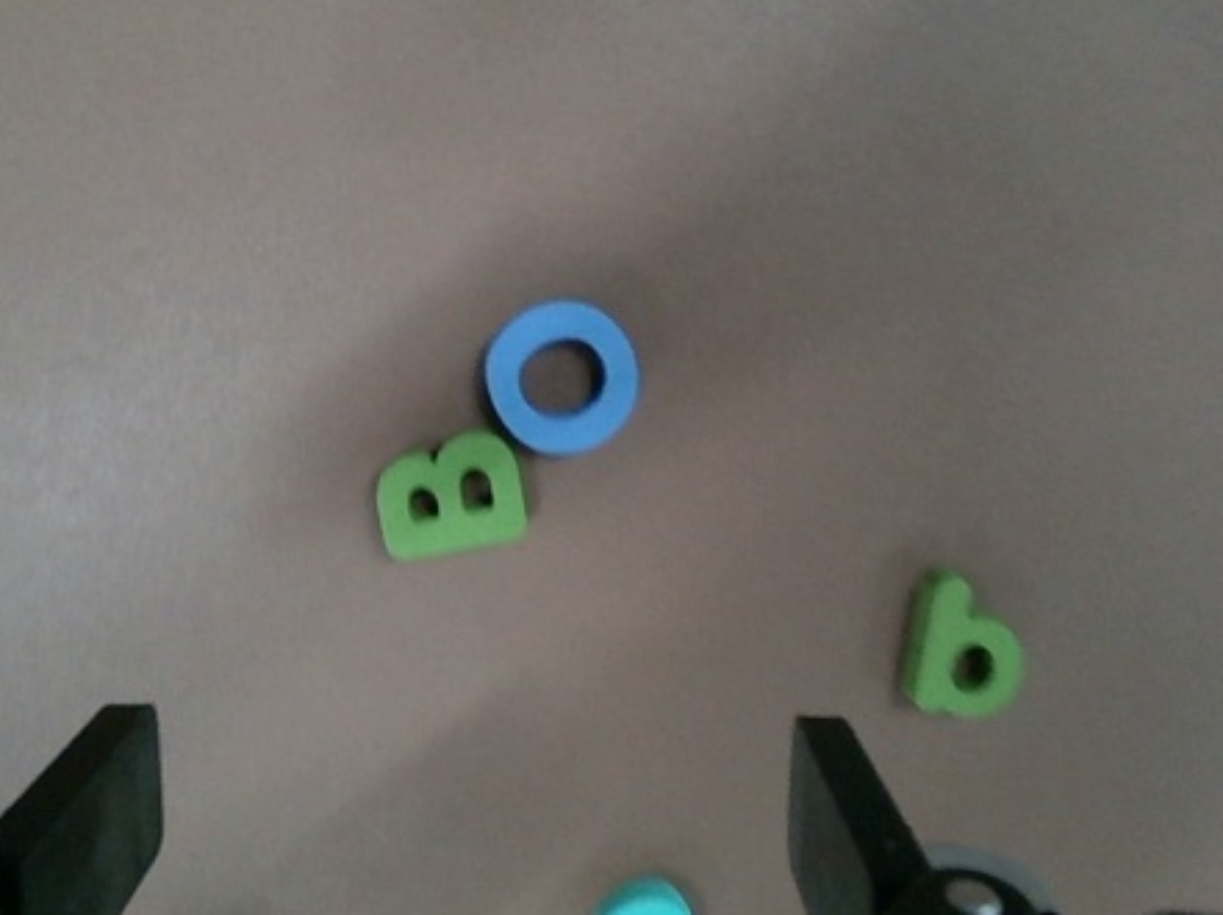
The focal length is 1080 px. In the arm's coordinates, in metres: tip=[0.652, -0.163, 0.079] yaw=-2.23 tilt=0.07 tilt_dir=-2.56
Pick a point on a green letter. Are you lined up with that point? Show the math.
Green letter: pixel (428, 508)
Spot straight below the gripper: (474, 595)
Gap right in the image ≈ -0.009 m
Gap up in the image ≈ 0.022 m
Image right, in the arm's axes = (cos(yaw), sin(yaw)) = (cos(-2.23), sin(-2.23)) = (-0.612, -0.790)
Image up, in the arm's axes = (-sin(yaw), cos(yaw)) = (0.790, -0.612)
Move = gap right × image right + gap up × image up = -0.009 × (-0.612, -0.790) + 0.022 × (0.790, -0.612) = (0.023, -0.006) m
New position = tip + move = (0.652, -0.163) + (0.023, -0.006) = (0.675, -0.169) m
Length of the move = √(0.023² + (-0.006)²) = 0.024 m
Lined up (within 0.02 m)? 0.024 ≥ 0.02, so no
